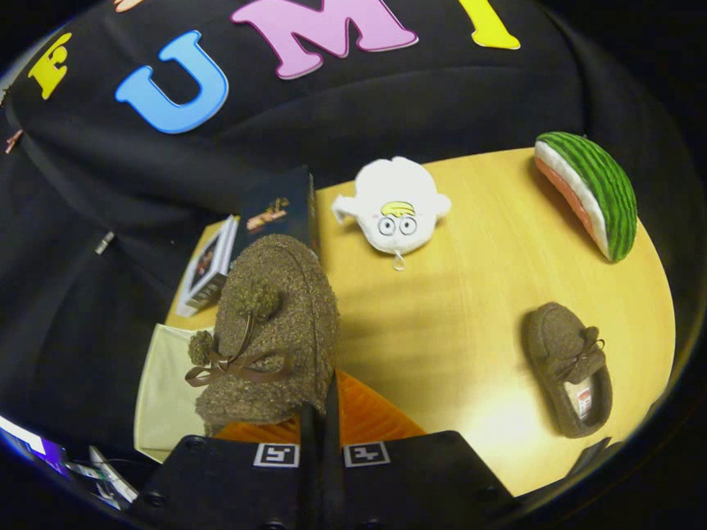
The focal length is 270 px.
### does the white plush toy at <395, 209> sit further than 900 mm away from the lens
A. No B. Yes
A

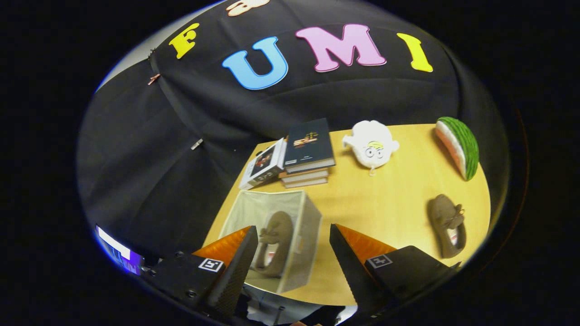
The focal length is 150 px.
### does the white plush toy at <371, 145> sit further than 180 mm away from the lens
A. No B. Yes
B

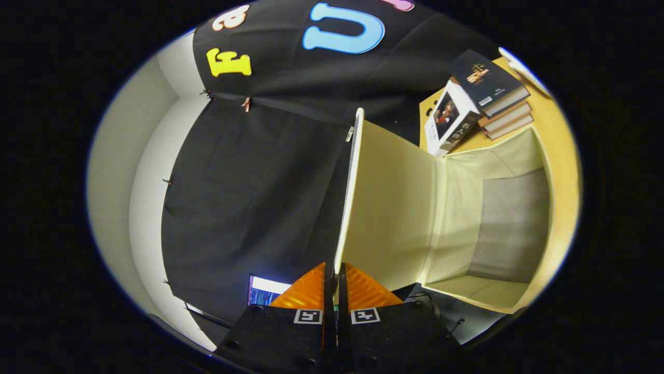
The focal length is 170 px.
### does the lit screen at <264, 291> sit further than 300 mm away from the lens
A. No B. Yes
B

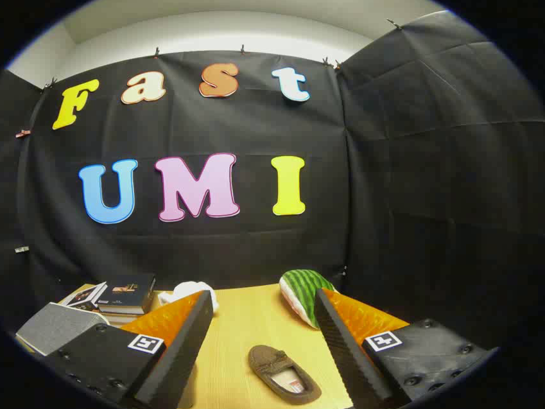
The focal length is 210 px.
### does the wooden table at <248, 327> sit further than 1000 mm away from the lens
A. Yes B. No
B

